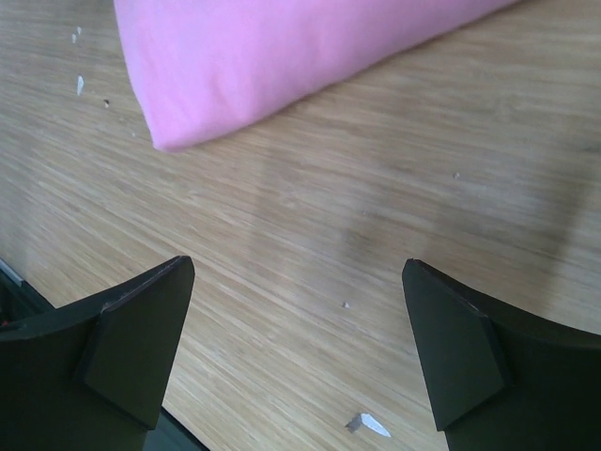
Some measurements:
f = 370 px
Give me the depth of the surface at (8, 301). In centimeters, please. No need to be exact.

41

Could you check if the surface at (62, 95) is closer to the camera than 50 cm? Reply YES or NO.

YES

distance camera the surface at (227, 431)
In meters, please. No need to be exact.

0.24

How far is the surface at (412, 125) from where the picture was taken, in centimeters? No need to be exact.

16

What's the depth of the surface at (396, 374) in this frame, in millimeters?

175

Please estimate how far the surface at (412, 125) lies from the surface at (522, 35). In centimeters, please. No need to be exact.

5

